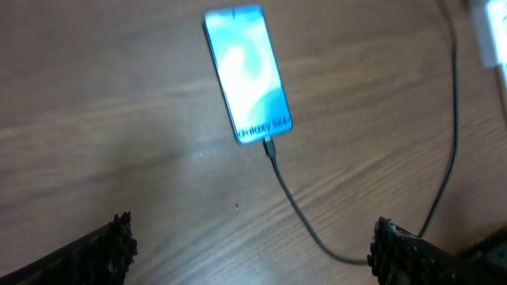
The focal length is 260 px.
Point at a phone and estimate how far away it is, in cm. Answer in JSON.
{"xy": [234, 24], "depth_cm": 30.5}
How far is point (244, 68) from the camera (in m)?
0.309
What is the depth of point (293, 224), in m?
0.338
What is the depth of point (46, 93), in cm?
25.8
